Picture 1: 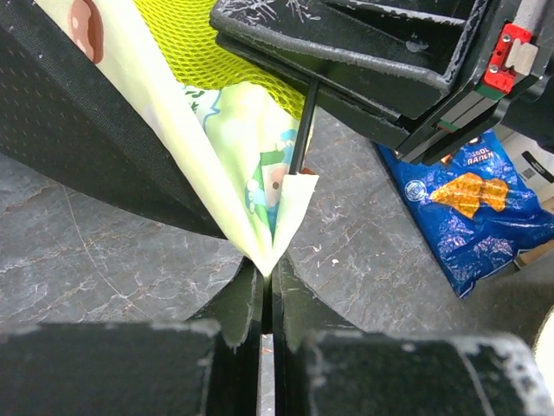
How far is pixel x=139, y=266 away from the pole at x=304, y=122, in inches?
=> 9.4 inches
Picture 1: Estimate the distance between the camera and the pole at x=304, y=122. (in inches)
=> 5.0 inches
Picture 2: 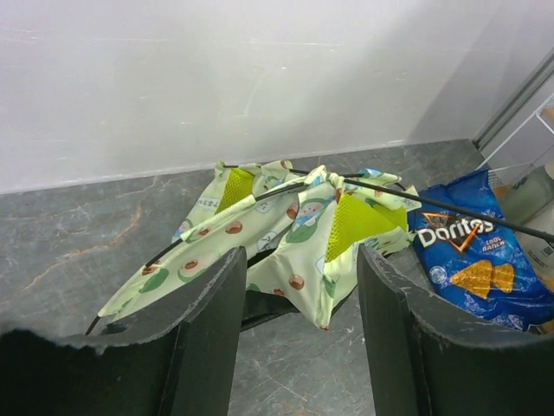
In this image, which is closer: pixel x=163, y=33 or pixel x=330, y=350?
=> pixel x=163, y=33
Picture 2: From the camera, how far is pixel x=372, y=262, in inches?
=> 4.8 inches
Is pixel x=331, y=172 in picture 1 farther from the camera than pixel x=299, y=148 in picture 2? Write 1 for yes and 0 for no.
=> 0
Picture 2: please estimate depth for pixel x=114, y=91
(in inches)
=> 19.5 inches
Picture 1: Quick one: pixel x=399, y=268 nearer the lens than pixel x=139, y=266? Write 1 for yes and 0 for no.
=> 0
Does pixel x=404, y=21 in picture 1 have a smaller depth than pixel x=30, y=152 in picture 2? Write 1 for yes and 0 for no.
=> 1
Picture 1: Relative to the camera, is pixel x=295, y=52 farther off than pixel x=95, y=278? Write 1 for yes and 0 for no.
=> 0
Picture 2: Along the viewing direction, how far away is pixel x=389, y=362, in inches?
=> 3.7 inches
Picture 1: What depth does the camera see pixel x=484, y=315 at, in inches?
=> 18.6 inches
